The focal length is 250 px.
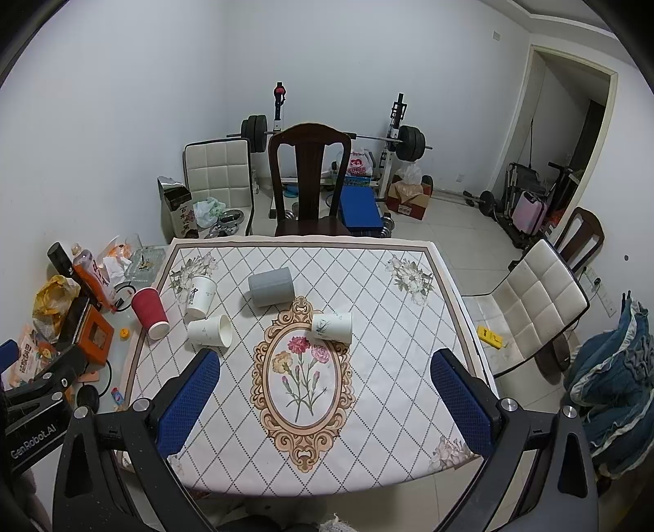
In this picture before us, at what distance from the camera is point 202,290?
55.7cm

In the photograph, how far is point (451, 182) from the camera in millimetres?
2543

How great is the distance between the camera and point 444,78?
5.299 feet

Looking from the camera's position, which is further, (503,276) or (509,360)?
(503,276)

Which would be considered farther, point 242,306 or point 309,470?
point 242,306

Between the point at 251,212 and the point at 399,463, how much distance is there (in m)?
1.377

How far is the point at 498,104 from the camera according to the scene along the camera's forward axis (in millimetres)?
1736

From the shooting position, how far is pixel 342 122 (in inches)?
79.03

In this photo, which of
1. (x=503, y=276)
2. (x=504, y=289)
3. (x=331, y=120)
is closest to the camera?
(x=504, y=289)

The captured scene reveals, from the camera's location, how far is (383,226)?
1818 mm

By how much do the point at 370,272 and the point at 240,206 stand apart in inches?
40.44

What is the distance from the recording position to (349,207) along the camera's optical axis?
5.867 feet

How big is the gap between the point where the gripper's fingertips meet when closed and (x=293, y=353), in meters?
0.433

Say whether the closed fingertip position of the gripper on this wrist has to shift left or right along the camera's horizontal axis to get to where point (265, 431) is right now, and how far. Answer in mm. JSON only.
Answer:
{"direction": "left", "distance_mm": 116}

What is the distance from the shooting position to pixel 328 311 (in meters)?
0.617

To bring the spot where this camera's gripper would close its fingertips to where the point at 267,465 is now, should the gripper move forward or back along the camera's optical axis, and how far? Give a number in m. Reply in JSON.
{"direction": "forward", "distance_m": 0.238}

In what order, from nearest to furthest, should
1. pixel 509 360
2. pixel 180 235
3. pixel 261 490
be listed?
pixel 261 490
pixel 509 360
pixel 180 235

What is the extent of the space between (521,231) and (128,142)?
331.5 centimetres

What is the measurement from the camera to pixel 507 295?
985 millimetres

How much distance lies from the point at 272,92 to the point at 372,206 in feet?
4.405

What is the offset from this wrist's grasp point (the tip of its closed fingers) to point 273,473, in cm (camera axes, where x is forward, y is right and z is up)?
(23.0, -9.6, -32.6)

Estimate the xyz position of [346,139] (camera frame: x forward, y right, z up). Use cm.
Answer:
(114.5, 11.2, 70.4)

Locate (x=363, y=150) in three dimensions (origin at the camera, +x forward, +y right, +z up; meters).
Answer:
(2.115, 0.364, 1.181)

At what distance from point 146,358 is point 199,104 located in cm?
159.2

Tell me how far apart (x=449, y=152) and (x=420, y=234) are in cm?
111.3

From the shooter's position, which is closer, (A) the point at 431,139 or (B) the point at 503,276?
(B) the point at 503,276

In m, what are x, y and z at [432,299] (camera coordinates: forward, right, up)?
(0.667, 0.303, -0.060)
